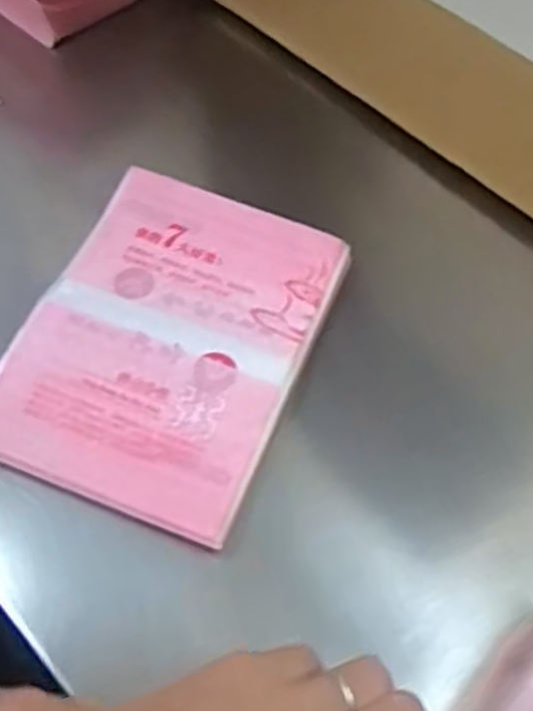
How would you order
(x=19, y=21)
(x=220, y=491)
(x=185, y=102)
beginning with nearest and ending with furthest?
(x=220, y=491)
(x=19, y=21)
(x=185, y=102)

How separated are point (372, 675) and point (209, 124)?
403 millimetres

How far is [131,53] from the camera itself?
0.528 metres

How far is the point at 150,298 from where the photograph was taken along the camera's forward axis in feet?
1.293

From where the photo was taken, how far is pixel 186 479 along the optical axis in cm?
35.1

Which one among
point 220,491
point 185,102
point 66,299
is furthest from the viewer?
point 185,102

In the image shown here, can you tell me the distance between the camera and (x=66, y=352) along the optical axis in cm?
37.2

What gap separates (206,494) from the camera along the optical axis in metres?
0.347

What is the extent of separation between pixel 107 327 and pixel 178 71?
24.6 centimetres

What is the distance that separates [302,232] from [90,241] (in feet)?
0.352

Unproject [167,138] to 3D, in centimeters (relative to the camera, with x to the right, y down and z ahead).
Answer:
(-7.5, -16.4, 58.7)

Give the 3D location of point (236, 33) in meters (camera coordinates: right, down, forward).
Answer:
(-0.021, -0.213, 0.503)

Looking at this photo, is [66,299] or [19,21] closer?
[66,299]

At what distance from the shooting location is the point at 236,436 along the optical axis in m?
0.359

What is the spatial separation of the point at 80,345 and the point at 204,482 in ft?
0.281

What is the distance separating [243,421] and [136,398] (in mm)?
49

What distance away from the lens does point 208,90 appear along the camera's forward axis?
0.548m

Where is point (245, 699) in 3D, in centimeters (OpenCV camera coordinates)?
(-0.6, 10.8, 27.5)

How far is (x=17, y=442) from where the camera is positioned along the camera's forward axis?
0.359m

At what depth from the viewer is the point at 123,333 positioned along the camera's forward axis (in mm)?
376

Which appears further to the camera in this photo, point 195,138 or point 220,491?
point 195,138

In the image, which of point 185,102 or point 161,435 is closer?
point 161,435

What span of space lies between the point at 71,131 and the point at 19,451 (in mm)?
317
